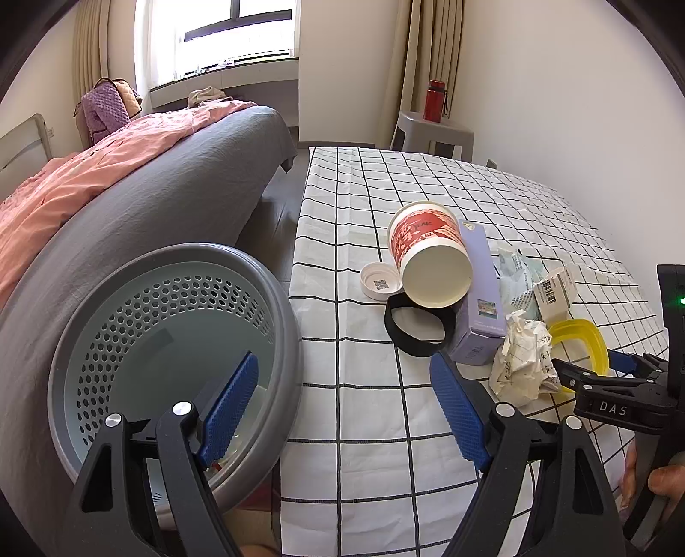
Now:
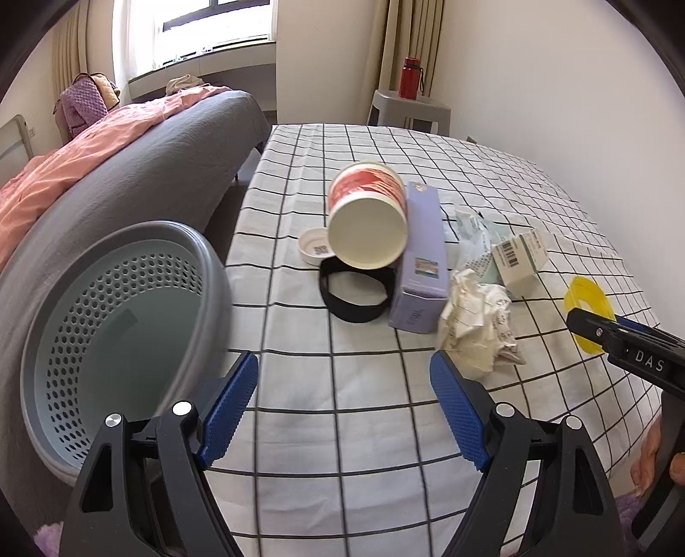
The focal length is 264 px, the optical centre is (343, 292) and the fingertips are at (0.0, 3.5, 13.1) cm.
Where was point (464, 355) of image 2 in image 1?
[516, 385]
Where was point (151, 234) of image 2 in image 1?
[198, 256]
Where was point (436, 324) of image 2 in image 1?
[492, 358]
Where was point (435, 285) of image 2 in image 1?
[495, 325]
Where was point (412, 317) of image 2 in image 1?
[472, 352]
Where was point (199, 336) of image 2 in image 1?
[280, 371]
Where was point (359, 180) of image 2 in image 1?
[427, 223]
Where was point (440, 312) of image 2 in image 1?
[498, 348]
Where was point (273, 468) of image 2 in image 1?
[354, 494]
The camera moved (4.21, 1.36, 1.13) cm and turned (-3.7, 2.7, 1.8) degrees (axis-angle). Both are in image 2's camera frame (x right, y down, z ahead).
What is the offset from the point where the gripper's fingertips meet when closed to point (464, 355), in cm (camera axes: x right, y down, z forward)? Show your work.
Match in image 1: (516, 385)
Lens distortion: too large to triangulate
Depth by eye ≈ 14.7 cm
Right of the camera ≈ 7.4 cm
Down from the camera ≈ 3.9 cm
Offset = (right, down, depth) - fingertips = (7.4, 3.9, 14.7) - (0.0, 3.5, 13.1) = (7.4, 0.4, 1.6) cm
Between the fingers? no
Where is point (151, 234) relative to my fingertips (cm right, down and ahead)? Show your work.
Match in image 1: (198, 256)
Lens distortion: too large to triangulate
Depth by eye ≈ 21.9 cm
Right of the camera ≈ -20.2 cm
Down from the camera ≈ -6.1 cm
Offset = (right, down, depth) - fingertips = (-20.2, -6.1, 21.9) - (0.0, 3.5, 13.1) = (-20.2, -9.6, 8.8) cm
Between the fingers? no
